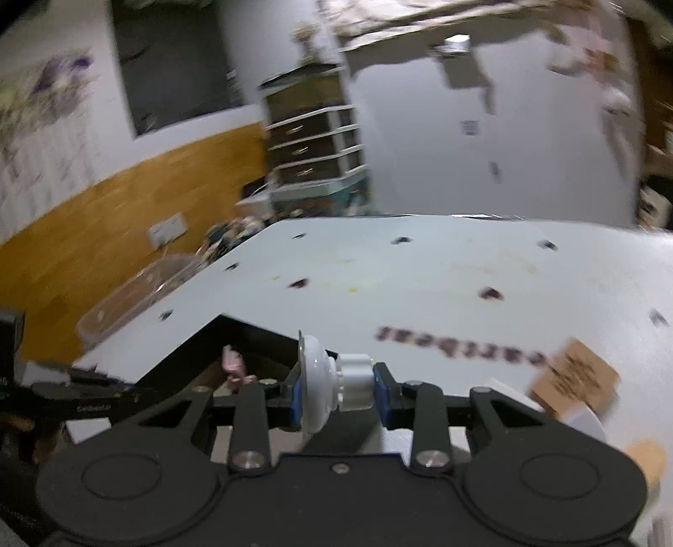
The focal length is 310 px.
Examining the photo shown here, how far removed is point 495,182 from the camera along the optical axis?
103.3 cm

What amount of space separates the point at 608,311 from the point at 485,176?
3.059 ft

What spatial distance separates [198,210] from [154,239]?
0.245 m

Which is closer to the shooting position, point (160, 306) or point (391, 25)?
point (160, 306)

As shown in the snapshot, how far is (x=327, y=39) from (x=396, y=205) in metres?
0.813

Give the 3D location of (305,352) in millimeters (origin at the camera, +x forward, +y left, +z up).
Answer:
(123, 15, -24)

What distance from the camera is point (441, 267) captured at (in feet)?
1.448

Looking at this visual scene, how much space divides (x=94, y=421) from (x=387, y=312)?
43.2 cm

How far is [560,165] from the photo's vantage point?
0.851m

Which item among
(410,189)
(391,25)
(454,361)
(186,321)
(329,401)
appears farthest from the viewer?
(410,189)

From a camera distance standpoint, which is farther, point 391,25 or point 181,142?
point 181,142

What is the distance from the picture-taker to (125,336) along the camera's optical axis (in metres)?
0.486

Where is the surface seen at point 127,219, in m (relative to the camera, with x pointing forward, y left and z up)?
(0.967, 0.827, 0.276)

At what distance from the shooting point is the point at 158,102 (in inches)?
39.60

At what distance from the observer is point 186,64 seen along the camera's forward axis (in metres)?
1.075

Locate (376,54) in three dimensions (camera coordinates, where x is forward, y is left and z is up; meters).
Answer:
(0.967, -0.128, 0.933)

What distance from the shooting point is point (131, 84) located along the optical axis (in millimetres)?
874

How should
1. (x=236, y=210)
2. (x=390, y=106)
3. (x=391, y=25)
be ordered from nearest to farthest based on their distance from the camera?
(x=391, y=25) < (x=390, y=106) < (x=236, y=210)

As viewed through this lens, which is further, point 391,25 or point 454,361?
point 391,25

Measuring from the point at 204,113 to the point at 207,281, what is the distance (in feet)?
3.628

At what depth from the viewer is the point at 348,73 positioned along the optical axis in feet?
3.528

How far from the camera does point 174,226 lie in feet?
3.763

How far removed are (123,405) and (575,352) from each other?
0.400 metres
